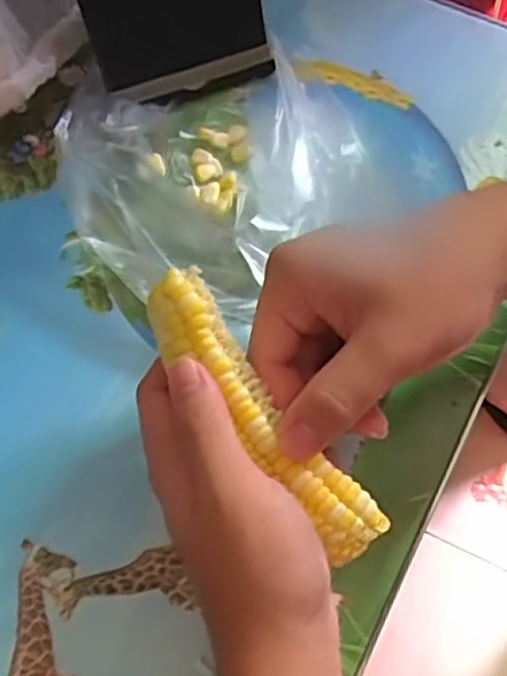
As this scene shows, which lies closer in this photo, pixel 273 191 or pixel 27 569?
pixel 27 569

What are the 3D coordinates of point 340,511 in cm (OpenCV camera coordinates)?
(3.4, 6.7, 26.5)

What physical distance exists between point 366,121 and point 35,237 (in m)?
0.196

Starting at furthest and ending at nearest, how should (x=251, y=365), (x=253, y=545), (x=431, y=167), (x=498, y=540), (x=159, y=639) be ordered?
(x=498, y=540), (x=431, y=167), (x=159, y=639), (x=251, y=365), (x=253, y=545)

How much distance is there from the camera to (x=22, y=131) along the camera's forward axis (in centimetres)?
40.3

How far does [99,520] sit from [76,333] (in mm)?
97

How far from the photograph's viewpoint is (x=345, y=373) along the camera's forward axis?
0.246 meters

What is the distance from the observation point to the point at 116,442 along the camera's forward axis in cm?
33.4

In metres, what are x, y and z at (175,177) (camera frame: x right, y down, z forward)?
(-0.044, -0.090, 0.382)

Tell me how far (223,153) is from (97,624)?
0.834 ft

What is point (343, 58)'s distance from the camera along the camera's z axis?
0.419 m

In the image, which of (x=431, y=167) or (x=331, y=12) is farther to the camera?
(x=331, y=12)

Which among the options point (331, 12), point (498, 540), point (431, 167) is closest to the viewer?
point (431, 167)

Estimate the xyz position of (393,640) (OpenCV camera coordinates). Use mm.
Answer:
(155, 335, 762)

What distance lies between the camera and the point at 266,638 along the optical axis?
0.236 meters

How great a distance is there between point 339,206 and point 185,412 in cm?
15.3

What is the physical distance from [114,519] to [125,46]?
25.5cm

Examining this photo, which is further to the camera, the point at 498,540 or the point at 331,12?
the point at 498,540

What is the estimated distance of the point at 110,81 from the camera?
395mm

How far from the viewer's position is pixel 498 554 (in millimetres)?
784

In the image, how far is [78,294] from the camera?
0.367 meters

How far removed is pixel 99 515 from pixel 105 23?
0.847ft

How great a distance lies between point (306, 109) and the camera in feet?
1.222
